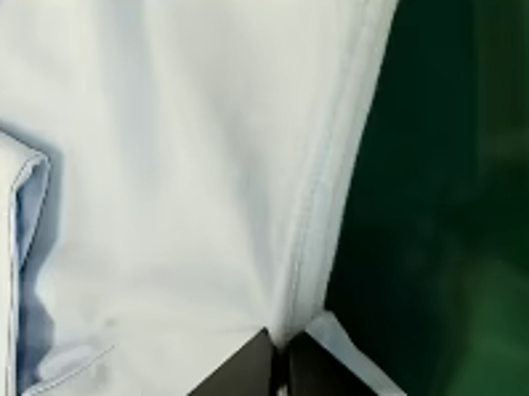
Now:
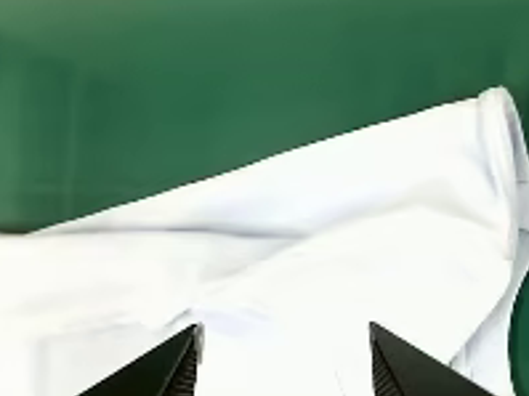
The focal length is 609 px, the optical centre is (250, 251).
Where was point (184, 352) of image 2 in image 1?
on the gripper
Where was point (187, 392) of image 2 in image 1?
on the gripper
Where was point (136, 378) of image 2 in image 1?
on the gripper
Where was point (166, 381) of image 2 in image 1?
on the gripper
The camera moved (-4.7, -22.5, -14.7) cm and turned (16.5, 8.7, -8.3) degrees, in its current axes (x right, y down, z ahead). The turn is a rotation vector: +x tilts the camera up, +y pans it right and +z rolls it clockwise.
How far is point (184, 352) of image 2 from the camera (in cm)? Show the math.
Same point in image 1: it moves with the camera, so can't triangulate
Depth by eye: about 14.7 cm
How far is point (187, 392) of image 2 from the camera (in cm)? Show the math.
Same point in image 1: it moves with the camera, so can't triangulate
Depth by eye: about 15.4 cm
